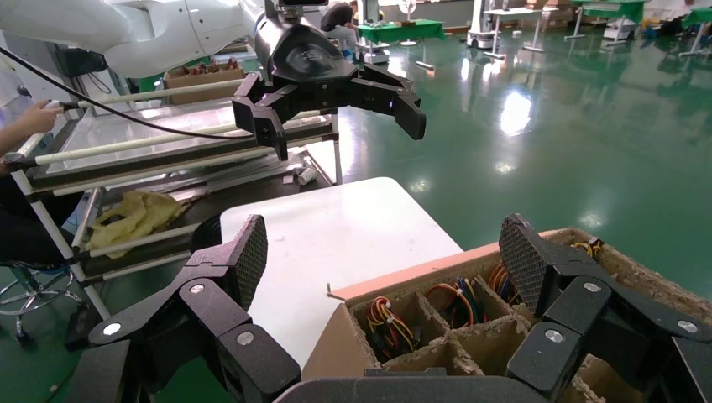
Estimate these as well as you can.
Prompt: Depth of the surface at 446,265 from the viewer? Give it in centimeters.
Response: 47.9cm

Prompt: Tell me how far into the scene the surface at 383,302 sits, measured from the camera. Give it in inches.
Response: 17.4in

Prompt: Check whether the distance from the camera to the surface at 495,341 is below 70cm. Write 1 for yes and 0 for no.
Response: 1

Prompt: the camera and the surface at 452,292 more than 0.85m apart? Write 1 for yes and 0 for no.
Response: 0

